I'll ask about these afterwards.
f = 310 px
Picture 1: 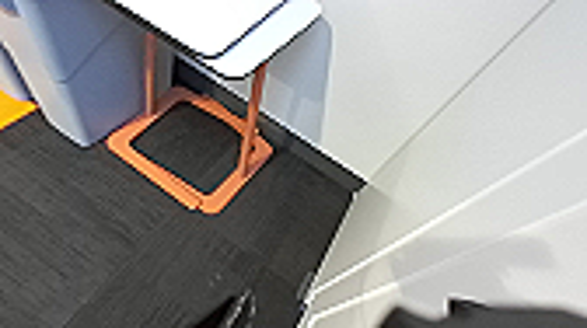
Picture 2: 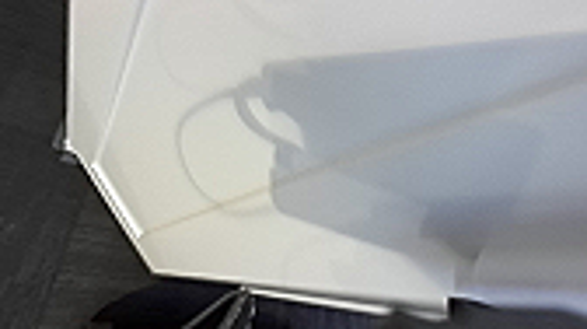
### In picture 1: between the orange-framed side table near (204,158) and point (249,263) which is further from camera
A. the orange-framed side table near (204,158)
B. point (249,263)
A

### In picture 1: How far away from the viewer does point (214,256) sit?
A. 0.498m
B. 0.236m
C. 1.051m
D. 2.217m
C

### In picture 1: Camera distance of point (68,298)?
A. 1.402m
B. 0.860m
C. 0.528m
B

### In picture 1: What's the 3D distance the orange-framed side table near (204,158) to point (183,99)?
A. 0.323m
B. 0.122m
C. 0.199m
A

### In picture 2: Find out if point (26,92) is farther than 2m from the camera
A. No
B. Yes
A

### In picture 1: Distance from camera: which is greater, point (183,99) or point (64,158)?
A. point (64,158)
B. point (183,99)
B

